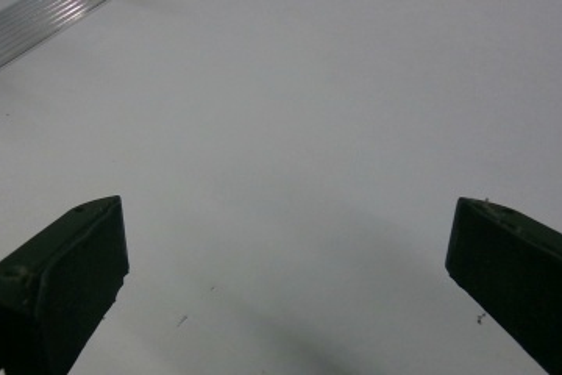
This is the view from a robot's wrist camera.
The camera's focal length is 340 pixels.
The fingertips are 6 cm off the table.
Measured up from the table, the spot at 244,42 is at 0 cm.
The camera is 16 cm above the table.
